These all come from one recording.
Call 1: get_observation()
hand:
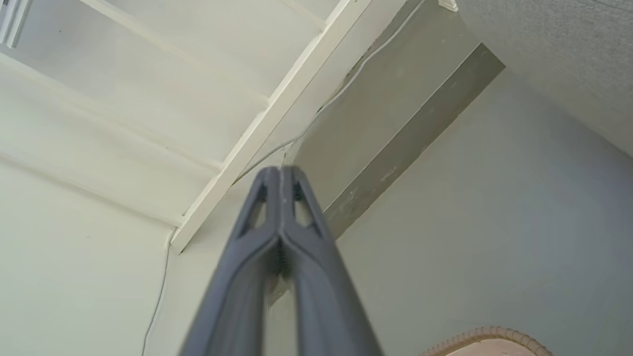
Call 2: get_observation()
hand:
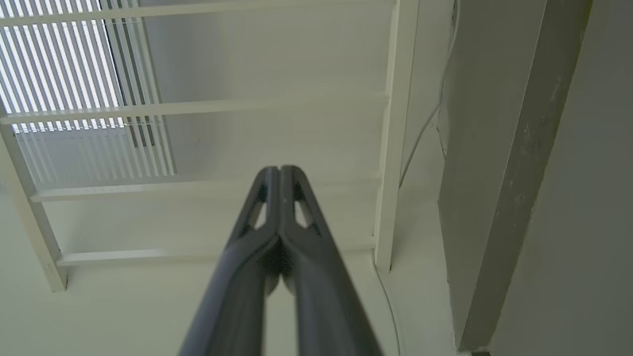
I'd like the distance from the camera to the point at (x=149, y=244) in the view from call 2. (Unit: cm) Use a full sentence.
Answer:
The point at (x=149, y=244) in the view from call 2 has a depth from the camera of 100.5 cm.
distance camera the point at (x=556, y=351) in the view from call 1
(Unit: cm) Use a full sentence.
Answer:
In camera coordinates, the point at (x=556, y=351) in the view from call 1 has a depth of 45.7 cm.
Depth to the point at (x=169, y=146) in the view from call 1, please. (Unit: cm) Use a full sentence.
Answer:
The point at (x=169, y=146) in the view from call 1 appears at a camera distance of 78.8 cm.
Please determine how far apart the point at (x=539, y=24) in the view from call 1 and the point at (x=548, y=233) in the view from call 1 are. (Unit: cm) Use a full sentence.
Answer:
A straight line from the point at (x=539, y=24) in the view from call 1 to the point at (x=548, y=233) in the view from call 1 would be 31.9 cm long.
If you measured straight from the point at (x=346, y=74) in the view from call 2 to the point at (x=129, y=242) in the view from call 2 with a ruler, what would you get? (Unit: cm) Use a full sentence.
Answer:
Taking depth into account, the point at (x=346, y=74) in the view from call 2 and the point at (x=129, y=242) in the view from call 2 are 72.2 cm apart.
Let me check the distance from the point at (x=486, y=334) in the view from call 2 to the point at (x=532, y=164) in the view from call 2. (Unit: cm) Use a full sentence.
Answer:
Between the point at (x=486, y=334) in the view from call 2 and the point at (x=532, y=164) in the view from call 2, the distance is 46.1 cm.
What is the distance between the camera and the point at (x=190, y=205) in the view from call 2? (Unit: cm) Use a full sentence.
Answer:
From the lens, the point at (x=190, y=205) in the view from call 2 is about 104.0 cm away.
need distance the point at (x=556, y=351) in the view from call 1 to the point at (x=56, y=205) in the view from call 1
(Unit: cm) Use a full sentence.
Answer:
distance from the point at (x=556, y=351) in the view from call 1 to the point at (x=56, y=205) in the view from call 1 is roughly 91.0 cm
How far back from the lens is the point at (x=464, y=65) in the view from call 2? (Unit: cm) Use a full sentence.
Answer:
From the lens, the point at (x=464, y=65) in the view from call 2 is about 83.0 cm away.
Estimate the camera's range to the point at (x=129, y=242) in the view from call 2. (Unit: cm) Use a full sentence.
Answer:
The point at (x=129, y=242) in the view from call 2 appears at a camera distance of 100.3 cm.
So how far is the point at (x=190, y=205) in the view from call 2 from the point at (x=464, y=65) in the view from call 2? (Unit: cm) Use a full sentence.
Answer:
Taking depth into account, the point at (x=190, y=205) in the view from call 2 and the point at (x=464, y=65) in the view from call 2 are 74.8 cm apart.
